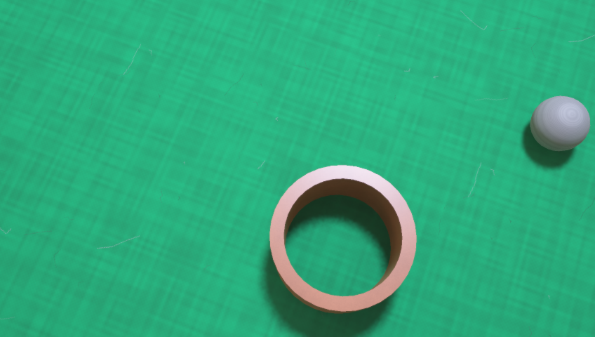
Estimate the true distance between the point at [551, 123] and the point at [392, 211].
0.131 m
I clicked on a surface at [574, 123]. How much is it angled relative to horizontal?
21°
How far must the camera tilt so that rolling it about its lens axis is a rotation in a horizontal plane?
16°
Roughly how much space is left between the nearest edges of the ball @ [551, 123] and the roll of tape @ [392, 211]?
0.116 m
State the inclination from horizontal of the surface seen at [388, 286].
0°
